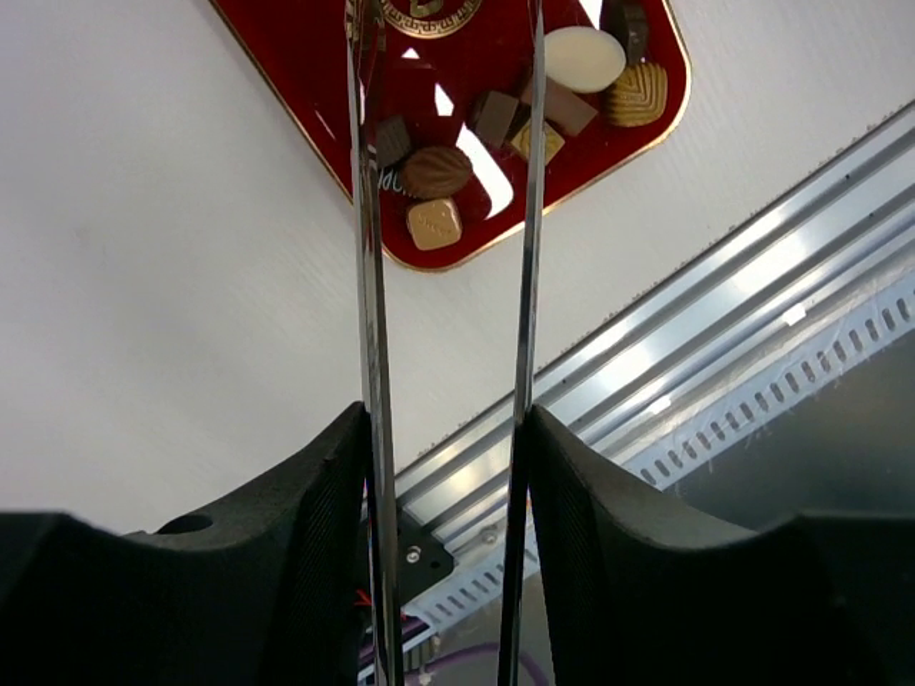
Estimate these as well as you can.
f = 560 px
> If you covered the half of the photo that doesn't show the part of the red tray seen at <293, 39>, which half would stay visible, left or right?
left
> If the red tray seen at <293, 39> had to be moved to sit on the centre marker, should it go right or left?
right
